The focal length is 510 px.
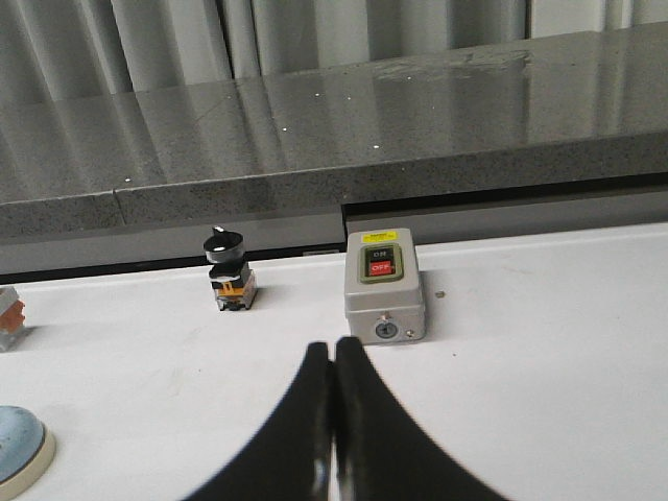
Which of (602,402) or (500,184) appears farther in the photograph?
(500,184)

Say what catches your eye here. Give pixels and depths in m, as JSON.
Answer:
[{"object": "bell", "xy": [18, 444], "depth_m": 0.320}]

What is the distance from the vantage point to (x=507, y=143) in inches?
18.63

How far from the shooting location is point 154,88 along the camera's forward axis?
1.072 meters

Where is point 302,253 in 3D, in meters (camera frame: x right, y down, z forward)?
(-0.030, 0.016, 0.545)

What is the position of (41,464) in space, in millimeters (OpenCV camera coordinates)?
(-184, 144, 329)

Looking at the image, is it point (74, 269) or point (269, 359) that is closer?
point (269, 359)

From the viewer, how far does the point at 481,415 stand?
321 millimetres

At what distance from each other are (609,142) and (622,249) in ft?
0.316

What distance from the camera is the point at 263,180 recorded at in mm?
492

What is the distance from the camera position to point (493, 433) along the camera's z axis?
30.8 cm

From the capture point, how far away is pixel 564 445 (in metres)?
0.294

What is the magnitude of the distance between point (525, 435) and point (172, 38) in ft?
3.246

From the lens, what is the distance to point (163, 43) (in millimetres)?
1045

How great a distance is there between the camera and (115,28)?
102.8 centimetres

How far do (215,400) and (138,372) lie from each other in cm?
8.1

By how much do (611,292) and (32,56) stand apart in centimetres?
114.9
